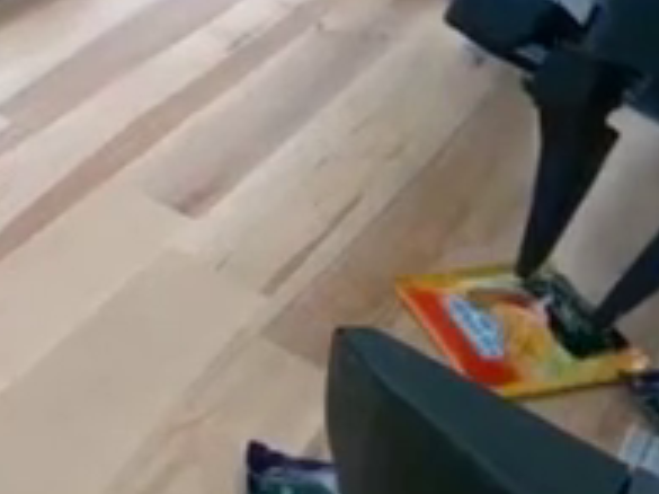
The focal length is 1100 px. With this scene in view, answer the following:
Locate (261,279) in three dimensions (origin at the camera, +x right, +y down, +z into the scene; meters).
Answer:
(-0.028, 0.013, 0.440)

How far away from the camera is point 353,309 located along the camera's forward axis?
43.9 cm

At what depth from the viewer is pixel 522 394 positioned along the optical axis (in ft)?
1.39

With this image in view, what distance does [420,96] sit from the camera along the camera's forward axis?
59.1cm

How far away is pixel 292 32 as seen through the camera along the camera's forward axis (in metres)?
0.62

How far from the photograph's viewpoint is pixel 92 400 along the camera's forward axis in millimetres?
365

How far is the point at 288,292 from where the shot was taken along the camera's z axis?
1.432ft

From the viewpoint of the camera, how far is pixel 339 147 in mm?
532

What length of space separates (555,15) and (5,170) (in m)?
0.23

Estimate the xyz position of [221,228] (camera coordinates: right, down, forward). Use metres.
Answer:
(-0.046, -0.008, 0.457)

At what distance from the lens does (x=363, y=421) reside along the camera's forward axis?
99 mm

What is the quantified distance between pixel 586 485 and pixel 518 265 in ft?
1.29

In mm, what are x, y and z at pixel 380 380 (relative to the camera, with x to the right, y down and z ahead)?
(4, 11, 96)

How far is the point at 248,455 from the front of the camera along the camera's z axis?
361mm
